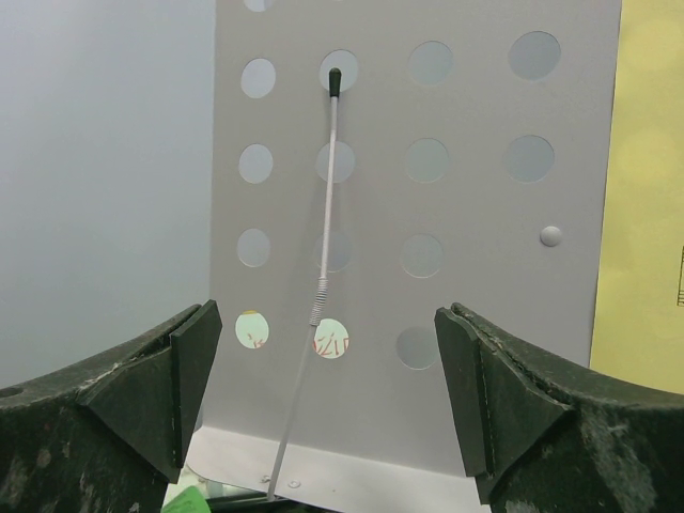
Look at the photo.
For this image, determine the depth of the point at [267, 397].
Approximately 8.5 inches
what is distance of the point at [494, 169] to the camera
Approximately 7.0 inches
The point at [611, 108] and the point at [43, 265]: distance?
Approximately 28.9 inches
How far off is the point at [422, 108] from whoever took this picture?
Approximately 7.3 inches
